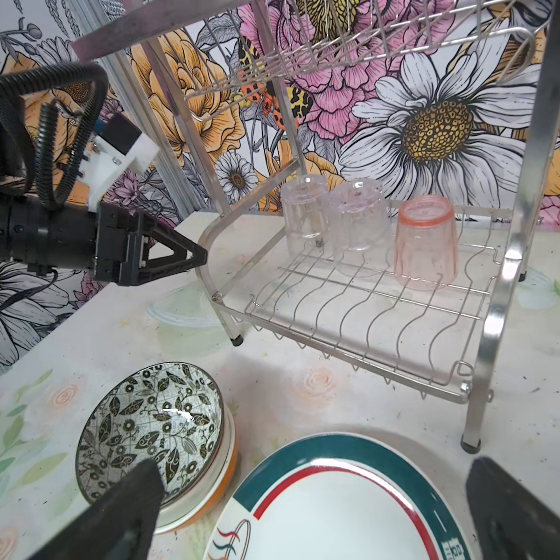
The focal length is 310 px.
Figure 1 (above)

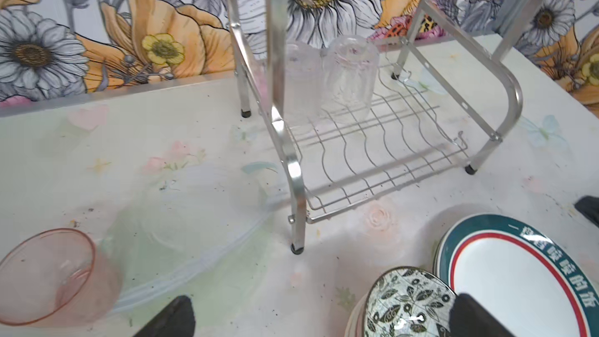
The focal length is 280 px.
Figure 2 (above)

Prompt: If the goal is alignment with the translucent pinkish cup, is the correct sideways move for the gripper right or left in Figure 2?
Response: Left

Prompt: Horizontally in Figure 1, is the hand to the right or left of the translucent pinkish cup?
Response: Left

